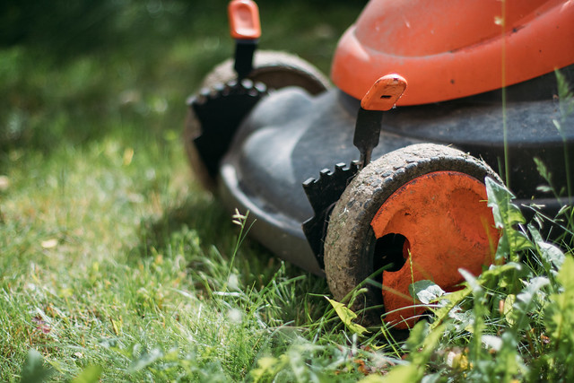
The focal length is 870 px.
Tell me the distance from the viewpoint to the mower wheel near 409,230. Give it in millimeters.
800
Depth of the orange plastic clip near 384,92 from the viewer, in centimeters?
78.6
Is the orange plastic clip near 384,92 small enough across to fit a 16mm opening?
Nope
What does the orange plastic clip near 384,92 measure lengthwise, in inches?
1.8
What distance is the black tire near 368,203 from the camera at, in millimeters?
775
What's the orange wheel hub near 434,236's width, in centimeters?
15.4
